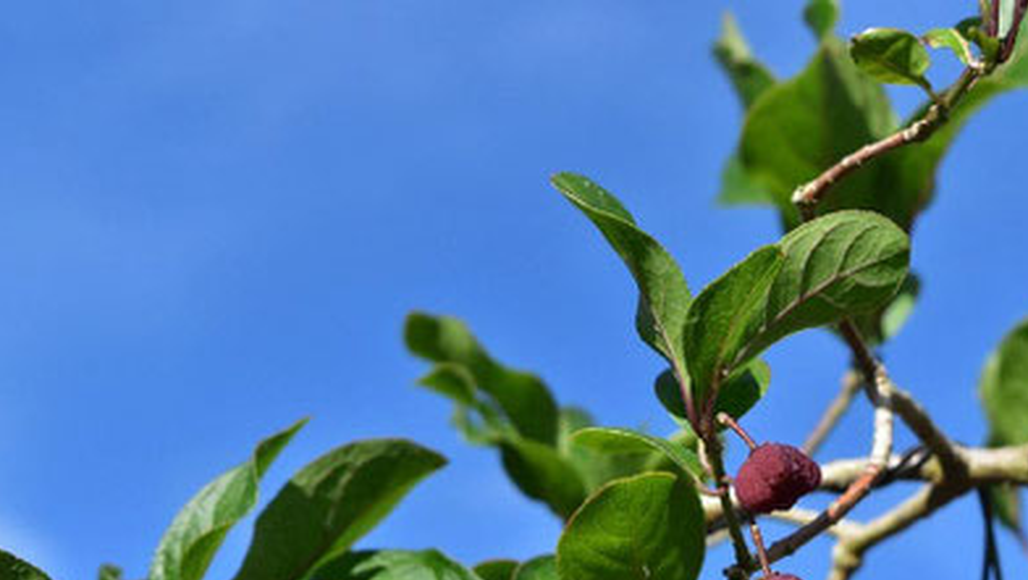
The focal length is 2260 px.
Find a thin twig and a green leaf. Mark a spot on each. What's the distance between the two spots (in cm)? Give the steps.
Thin twig: at (885, 145), depth ≈ 24.4 cm
Green leaf: at (195, 557), depth ≈ 27.6 cm
Difference across the image ≈ 9.2 cm
Depth difference = 27.6 - 24.4 = 3.2 cm
Straight-line distance = sqrt(difference across the image^2 + depth difference^2) = sqrt(9.2^2 + 3.2^2) = 9.7 cm
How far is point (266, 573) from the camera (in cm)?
29.2
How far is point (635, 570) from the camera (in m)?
0.238
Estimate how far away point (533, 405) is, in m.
0.376
